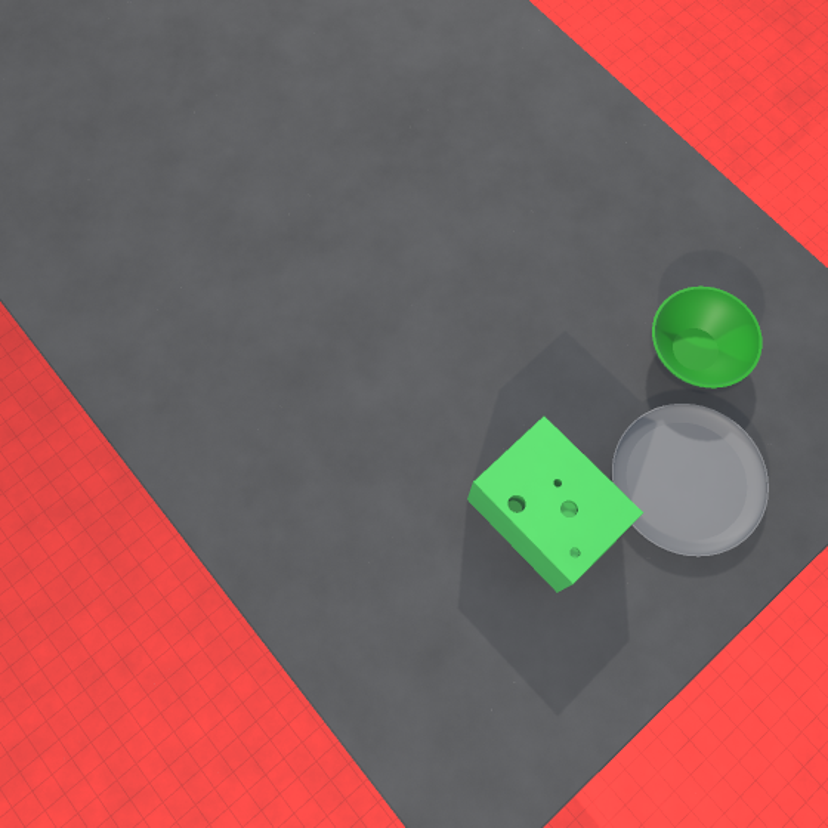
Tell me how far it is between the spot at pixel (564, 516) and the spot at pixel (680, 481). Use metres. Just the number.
0.143

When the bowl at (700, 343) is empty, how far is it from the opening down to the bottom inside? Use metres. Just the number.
0.031

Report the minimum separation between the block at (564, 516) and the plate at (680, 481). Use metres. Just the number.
0.005

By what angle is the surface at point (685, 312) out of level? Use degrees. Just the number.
45

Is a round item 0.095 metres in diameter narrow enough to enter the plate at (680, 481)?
Yep.

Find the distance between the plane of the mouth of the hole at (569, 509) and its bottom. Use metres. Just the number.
0.005

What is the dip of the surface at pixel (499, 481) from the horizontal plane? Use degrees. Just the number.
0

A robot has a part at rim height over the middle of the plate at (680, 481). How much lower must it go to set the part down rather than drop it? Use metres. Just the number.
0.009

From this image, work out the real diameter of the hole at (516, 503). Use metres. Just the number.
0.014

